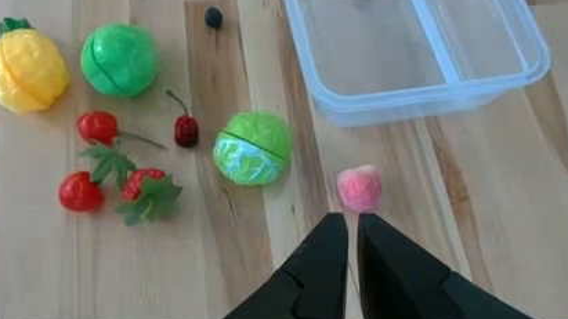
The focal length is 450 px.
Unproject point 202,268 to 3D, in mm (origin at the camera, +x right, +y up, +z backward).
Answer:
(-52, -70, -293)

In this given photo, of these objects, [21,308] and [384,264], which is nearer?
[384,264]

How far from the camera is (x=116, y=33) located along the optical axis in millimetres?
312

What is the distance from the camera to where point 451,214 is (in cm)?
31.5

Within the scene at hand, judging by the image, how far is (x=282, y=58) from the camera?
360mm

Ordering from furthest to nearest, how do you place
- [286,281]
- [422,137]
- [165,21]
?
1. [165,21]
2. [422,137]
3. [286,281]

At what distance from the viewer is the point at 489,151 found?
1.102 ft

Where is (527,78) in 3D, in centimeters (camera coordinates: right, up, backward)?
(16.1, 5.4, -28.4)

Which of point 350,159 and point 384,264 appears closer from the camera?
point 384,264

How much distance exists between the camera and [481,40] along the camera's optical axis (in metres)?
0.359

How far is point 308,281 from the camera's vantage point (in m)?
0.070

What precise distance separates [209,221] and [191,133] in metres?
0.062

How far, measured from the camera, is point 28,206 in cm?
30.4

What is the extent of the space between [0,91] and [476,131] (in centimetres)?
33.8

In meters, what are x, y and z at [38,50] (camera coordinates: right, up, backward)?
(-0.163, 0.073, -0.310)

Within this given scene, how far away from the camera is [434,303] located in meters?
0.063

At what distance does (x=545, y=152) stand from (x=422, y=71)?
11.7cm

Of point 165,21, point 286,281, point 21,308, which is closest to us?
point 286,281

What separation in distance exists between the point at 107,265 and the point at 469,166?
0.862ft

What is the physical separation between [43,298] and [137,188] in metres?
0.086

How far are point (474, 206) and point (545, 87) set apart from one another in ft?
0.439

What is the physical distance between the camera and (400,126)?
0.341 meters

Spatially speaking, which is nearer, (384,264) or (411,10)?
(384,264)
